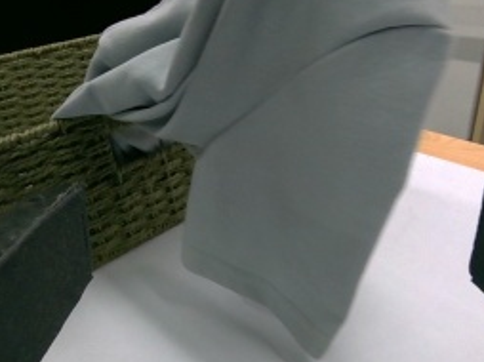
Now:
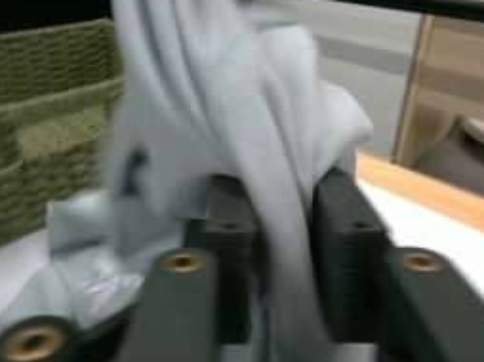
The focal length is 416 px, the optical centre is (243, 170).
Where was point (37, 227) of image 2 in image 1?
[129, 248]
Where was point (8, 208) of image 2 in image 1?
[99, 228]
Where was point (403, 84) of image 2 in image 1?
[477, 71]
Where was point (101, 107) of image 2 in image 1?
hidden
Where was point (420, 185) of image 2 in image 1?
out of view
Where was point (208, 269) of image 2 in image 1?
on the gripper
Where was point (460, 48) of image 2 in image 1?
out of view
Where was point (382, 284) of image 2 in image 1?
on the gripper
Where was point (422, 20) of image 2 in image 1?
out of view
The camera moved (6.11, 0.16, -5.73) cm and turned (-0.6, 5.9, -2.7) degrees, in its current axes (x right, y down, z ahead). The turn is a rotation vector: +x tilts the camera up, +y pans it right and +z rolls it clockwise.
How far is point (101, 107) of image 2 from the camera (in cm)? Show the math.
Match in image 1: hidden, so can't triangulate
Estimated depth ≈ 38.2 cm
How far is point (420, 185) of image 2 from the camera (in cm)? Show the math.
Match in image 1: out of view, so can't triangulate
Estimated depth ≈ 48.7 cm
